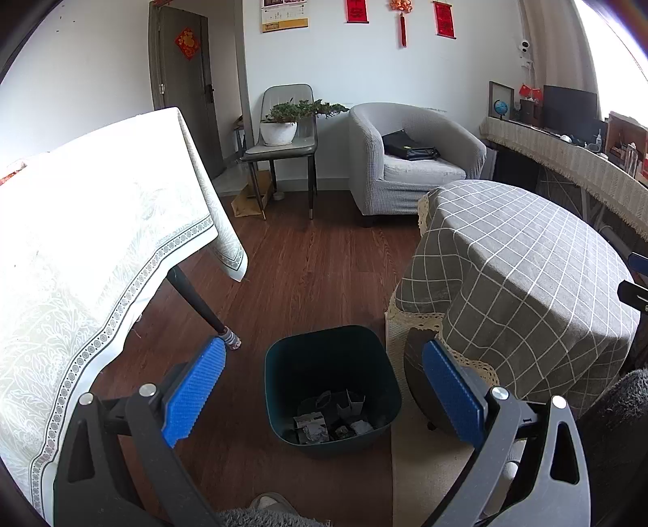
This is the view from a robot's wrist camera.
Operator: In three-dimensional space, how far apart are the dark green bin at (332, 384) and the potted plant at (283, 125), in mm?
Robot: 1306 millimetres
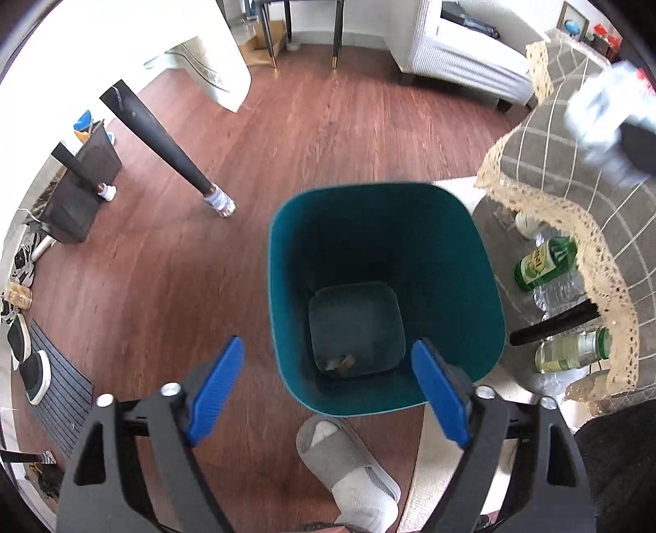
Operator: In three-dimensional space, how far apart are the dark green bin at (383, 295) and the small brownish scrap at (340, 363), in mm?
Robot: 161 millimetres
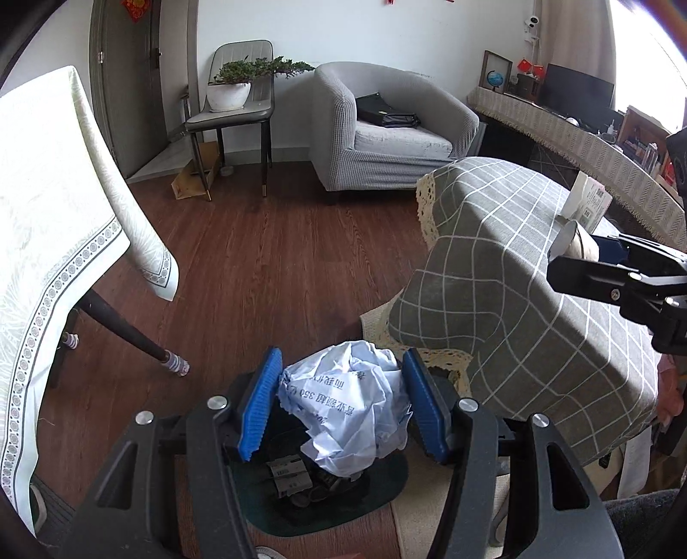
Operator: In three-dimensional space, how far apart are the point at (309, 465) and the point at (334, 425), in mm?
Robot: 514 millimetres
